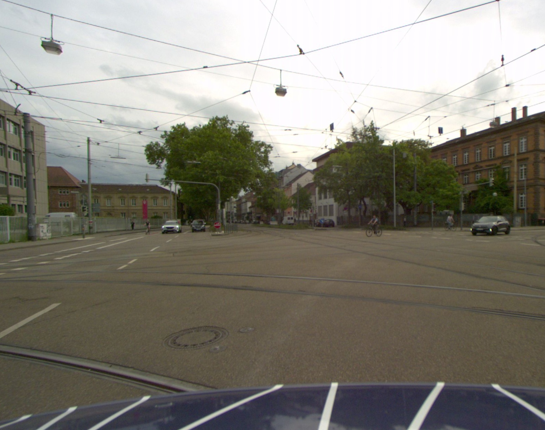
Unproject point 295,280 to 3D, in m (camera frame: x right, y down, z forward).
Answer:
(0.68, 1.73, 8.14)

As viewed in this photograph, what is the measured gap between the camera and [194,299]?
684cm

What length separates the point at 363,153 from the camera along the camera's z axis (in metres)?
37.5

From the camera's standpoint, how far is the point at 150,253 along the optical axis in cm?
1662

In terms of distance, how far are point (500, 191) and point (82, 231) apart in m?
56.3

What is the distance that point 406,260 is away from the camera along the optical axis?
10032 millimetres

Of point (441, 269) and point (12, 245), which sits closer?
point (441, 269)

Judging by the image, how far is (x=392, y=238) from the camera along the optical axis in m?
19.1

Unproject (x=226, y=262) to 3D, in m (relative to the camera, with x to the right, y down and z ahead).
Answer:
(-1.54, 1.80, 12.19)

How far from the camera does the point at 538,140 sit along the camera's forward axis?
38232mm

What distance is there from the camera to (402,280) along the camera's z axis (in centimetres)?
694

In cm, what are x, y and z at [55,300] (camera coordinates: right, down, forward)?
(-431, 180, 748)

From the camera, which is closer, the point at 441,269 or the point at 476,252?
the point at 441,269

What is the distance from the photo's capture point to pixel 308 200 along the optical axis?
2673 inches

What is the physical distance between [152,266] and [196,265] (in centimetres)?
158

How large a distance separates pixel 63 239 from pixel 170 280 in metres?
25.6

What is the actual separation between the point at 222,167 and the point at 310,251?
103ft

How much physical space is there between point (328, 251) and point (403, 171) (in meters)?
37.7

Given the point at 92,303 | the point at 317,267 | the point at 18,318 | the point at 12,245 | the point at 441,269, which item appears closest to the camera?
the point at 18,318

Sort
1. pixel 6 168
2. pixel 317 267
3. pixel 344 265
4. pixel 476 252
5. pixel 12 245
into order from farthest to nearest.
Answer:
pixel 6 168
pixel 12 245
pixel 476 252
pixel 317 267
pixel 344 265

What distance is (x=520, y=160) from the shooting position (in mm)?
40926

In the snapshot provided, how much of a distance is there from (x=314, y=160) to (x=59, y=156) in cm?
5217

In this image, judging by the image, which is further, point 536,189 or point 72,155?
point 536,189
